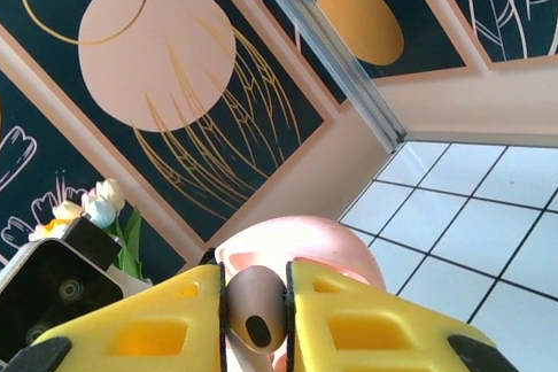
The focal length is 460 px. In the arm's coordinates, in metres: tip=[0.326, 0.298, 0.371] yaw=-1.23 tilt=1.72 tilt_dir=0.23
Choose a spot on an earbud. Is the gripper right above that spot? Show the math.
Earbud: pixel (257, 308)
Spot straight below the gripper: (257, 290)
Gap right in the picture ≈ 0.000 m
Gap up in the picture ≈ -0.008 m
Picture right, in the arm's axes = (cos(yaw), sin(yaw)) = (cos(-1.23), sin(-1.23)) = (0.334, -0.942)
Picture up, in the arm's axes = (-sin(yaw), cos(yaw)) = (0.942, 0.334)
Move = gap right × picture right + gap up × picture up = 0.000 × (0.334, -0.942) + (-0.008) × (0.942, 0.334) = (-0.008, -0.003) m
Goal = tip + move = (0.326, 0.298) + (-0.008, -0.003) = (0.318, 0.295) m
Distance to move = √((-0.008)² + (-0.003)²) = 0.009 m
Lined up (within 0.02 m)? 0.009 < 0.02, so yes
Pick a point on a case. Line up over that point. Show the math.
Case: pixel (312, 243)
Spot straight below the gripper: (257, 290)
Gap right in the picture ≈ 0.011 m
Gap up in the picture ≈ 0.016 m
Picture right, in the arm's axes = (cos(yaw), sin(yaw)) = (cos(-1.23), sin(-1.23)) = (0.334, -0.942)
Picture up, in the arm's axes = (-sin(yaw), cos(yaw)) = (0.942, 0.334)
Move = gap right × picture right + gap up × picture up = 0.011 × (0.334, -0.942) + 0.016 × (0.942, 0.334) = (0.019, -0.005) m
Goal = tip + move = (0.326, 0.298) + (0.019, -0.005) = (0.345, 0.293) m
Distance to move = √(0.019² + (-0.005)²) = 0.01965 m
Already lined up (within 0.02 m)? 0.01965 < 0.02, so yes
